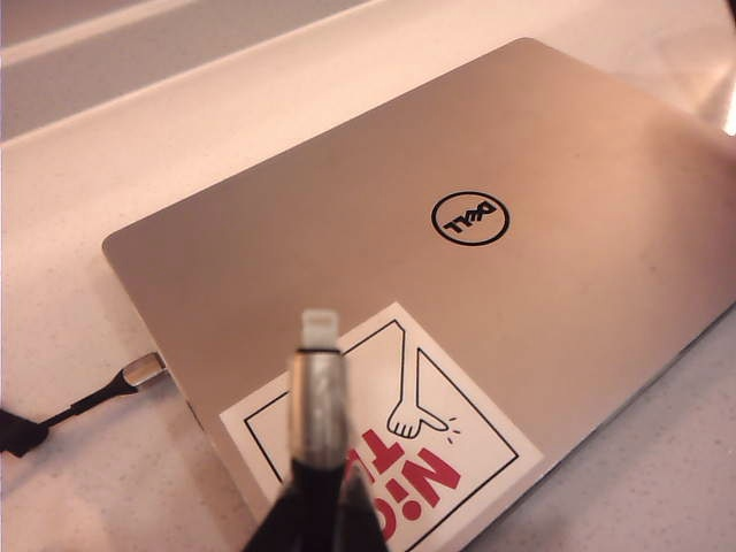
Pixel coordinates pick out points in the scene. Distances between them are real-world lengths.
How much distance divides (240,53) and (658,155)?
1.065ft

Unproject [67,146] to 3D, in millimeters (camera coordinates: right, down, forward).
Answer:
(-214, -90, 362)

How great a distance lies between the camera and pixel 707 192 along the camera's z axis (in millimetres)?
274

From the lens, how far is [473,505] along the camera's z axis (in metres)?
0.184

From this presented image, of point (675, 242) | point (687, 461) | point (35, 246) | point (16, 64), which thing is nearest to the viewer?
point (687, 461)

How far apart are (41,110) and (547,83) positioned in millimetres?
351

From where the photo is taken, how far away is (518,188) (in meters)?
0.284

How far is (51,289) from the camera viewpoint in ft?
0.927

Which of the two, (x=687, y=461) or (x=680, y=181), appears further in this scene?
(x=680, y=181)

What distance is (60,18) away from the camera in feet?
1.173

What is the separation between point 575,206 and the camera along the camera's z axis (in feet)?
0.895

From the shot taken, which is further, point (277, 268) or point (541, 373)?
point (277, 268)

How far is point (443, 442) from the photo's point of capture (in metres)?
0.198

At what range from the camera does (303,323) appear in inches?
9.33

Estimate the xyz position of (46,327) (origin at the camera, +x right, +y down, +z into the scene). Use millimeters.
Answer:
(-169, 25, 267)

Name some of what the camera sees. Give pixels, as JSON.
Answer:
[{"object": "charging cable", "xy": [316, 392]}]

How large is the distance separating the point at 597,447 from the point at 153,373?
0.192m

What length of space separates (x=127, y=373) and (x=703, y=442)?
0.805 feet
